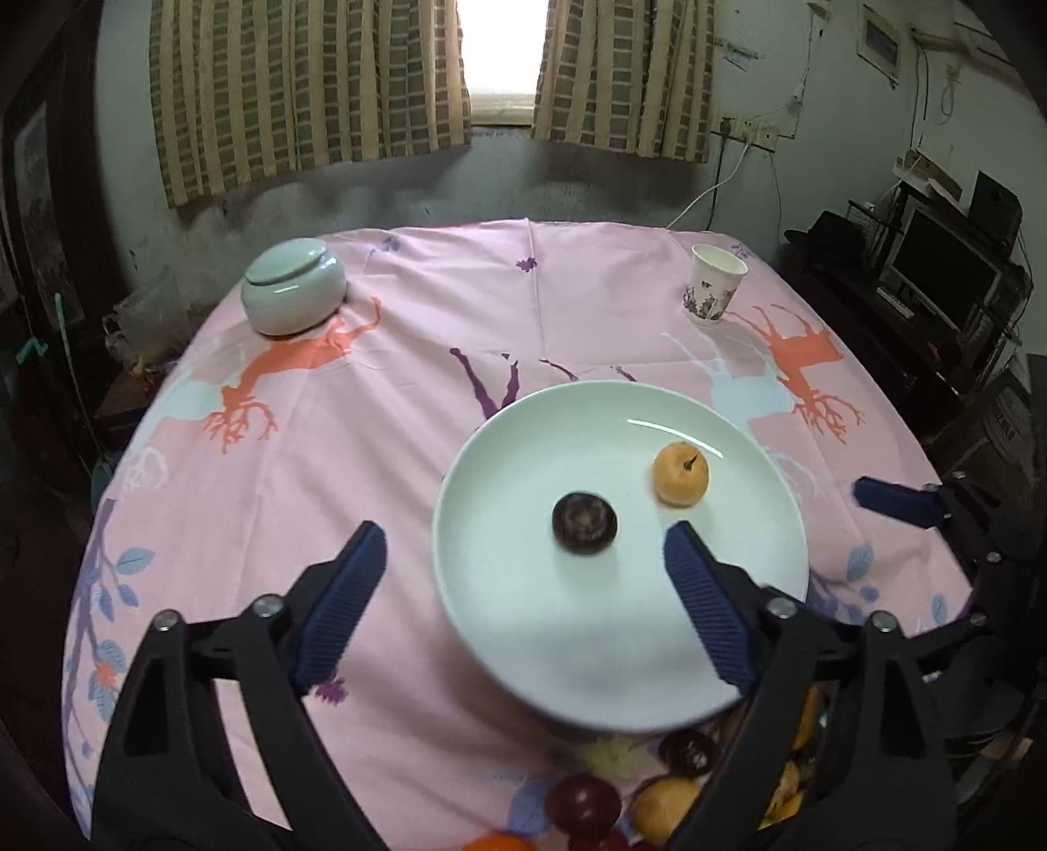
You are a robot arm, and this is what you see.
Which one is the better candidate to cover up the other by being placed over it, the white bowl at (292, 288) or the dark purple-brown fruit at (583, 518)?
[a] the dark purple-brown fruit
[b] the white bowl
b
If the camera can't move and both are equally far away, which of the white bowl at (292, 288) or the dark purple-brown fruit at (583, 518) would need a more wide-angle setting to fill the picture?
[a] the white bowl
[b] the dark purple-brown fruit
a
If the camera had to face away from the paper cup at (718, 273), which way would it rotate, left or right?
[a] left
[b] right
a
